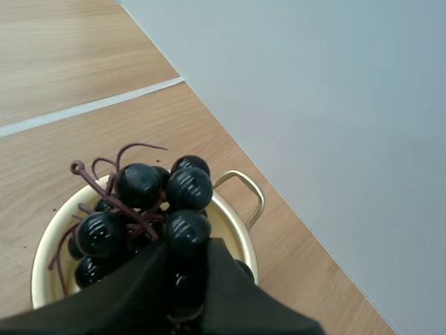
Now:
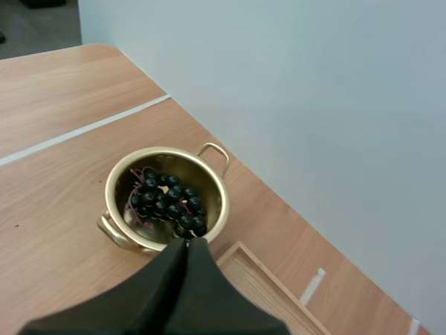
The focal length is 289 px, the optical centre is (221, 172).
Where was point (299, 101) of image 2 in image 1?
[399, 120]
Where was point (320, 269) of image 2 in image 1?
out of view
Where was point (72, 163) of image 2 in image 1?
[15, 174]
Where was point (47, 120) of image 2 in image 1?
out of view
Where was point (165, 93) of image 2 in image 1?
[177, 75]
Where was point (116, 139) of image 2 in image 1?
[94, 139]
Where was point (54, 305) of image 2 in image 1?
out of view
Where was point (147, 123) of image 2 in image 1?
[145, 118]
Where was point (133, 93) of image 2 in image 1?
[132, 70]
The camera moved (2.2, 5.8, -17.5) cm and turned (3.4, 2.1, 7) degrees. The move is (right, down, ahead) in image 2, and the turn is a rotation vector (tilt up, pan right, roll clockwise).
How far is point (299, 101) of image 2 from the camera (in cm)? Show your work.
In image 1: (399, 120)
Lens distortion: small
Without the rotation = (399, 120) rotated by (-3.4, -2.1, -7) degrees = (377, 118)
Parallax in x = 377 − 299 = 78 px
Pixels from centre = 377 − 221 = 156 px
Depth = (focal length × move right − pixels from centre × move ahead) / parallax = (289 × 2.2 − 156 × (-17.5)) / 78 = (635.8 − (-2730)) / 78 = 3365.8 / 78 = 43.2 cm
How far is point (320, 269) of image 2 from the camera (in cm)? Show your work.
In image 1: out of view, so can't triangulate
Depth ≈ 47.0 cm
